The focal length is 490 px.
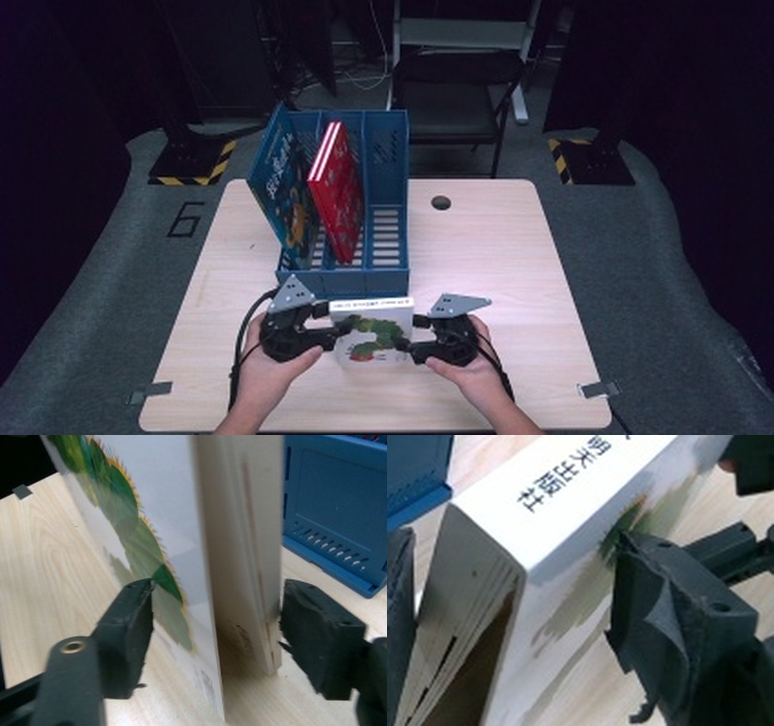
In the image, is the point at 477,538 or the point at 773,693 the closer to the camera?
the point at 773,693

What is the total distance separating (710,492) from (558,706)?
21.5 cm

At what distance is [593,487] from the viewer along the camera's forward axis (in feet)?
0.33

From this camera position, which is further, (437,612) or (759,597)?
(759,597)

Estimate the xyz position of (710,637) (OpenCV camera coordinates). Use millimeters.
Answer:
(18, 8, 78)

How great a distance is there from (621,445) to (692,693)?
0.06m

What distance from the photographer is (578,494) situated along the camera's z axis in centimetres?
10.0

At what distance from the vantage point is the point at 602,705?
26.2cm

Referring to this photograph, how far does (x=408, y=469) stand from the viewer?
0.828 feet

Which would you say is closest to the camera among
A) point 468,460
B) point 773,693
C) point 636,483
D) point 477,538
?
point 773,693

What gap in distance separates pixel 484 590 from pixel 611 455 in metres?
0.04

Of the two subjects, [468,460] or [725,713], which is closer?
[725,713]

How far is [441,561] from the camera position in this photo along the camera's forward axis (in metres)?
0.09

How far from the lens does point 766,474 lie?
0.795 feet

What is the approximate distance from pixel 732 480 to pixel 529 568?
1.141ft

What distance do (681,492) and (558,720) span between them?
0.429 ft

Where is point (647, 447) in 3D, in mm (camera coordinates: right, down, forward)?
(14, -29, 111)

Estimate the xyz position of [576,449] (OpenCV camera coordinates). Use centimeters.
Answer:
(-0.1, -2.8, 10.5)

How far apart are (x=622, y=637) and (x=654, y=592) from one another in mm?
19

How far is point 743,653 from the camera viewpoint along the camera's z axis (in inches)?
3.18

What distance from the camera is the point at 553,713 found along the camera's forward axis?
24.9 cm

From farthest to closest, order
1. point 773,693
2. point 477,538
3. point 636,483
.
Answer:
1. point 636,483
2. point 477,538
3. point 773,693

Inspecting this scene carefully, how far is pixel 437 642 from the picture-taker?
0.331 feet
